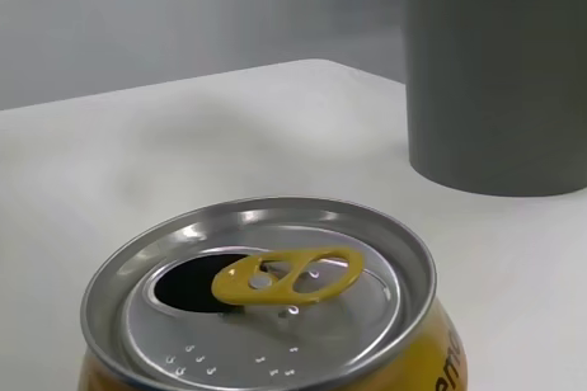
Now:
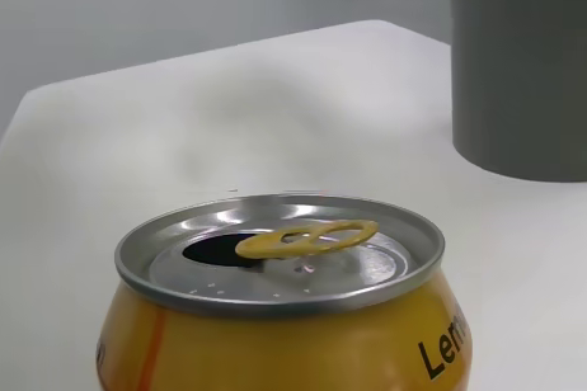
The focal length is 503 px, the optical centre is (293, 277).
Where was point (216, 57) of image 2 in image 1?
[157, 91]
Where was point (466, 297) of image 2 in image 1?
[448, 311]
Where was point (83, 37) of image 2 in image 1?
[14, 78]
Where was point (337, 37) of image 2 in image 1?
[280, 73]
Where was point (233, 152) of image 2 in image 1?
[178, 177]
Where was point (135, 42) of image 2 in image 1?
[71, 84]
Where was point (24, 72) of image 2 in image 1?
out of view
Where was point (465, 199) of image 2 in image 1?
[430, 215]
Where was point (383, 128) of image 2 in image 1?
[335, 152]
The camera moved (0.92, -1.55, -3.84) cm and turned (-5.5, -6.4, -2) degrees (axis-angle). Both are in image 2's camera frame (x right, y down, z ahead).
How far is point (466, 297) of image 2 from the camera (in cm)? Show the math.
In image 1: (448, 311)
Lens distortion: small
Without the rotation = (448, 311) rotated by (5.5, 6.4, 2) degrees = (511, 270)
Parallax in x = 511 - 466 = 45 px
Pixels from centre = 511 - 293 = 218 px
Depth = (focal length * move right - pixels from centre * move ahead) / parallax = (503 * 0.92 - 218 * (-3.84)) / 45 = (462.76 - (-837.12)) / 45 = 1299.88 / 45 = 28.9 cm
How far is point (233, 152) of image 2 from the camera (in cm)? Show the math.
In image 1: (178, 177)
Lens distortion: small
Without the rotation = (178, 177) rotated by (5.5, 6.4, 2) degrees = (238, 125)
Parallax in y = 125 - 152 = -27 px
Pixels from centre = 125 - 277 = -152 px
Depth = (focal length * move down - pixels from centre * move ahead) / parallax = (503 * (-1.55) - (-152) * (-3.84)) / (-27) = (-779.65 - 583.68) / (-27) = -1363.33 / (-27) = 50.5 cm
